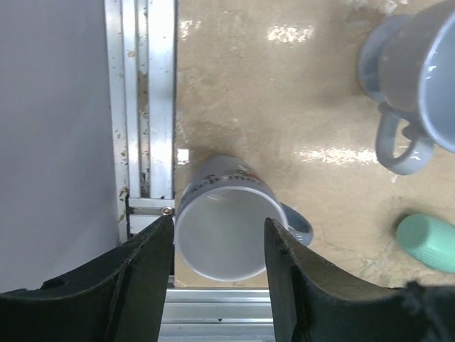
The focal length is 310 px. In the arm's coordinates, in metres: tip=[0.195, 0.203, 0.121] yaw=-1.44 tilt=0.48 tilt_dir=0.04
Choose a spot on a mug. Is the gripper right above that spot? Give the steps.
Mug: at (235, 220)
Where the gripper would land: (217, 162)
Error right in the picture ≈ 0.012 m
Error up in the picture ≈ -0.026 m
Picture right, in the arm's axes = (cos(yaw), sin(yaw)) = (cos(-1.44), sin(-1.44)) = (0.130, -0.991)
Picture up, in the arm's axes = (-sin(yaw), cos(yaw)) = (0.991, 0.130)
Move = error right × picture right + error up × picture up = 0.012 × (0.130, -0.991) + (-0.026) × (0.991, 0.130) = (-0.024, -0.015) m
Target = tip + move = (0.195, 0.203) + (-0.024, -0.015) = (0.171, 0.188) m
Length of the move = √((-0.024)² + (-0.015)²) = 0.028 m
Lined up (within 0.02 m)? 0.028 ≥ 0.02, so no
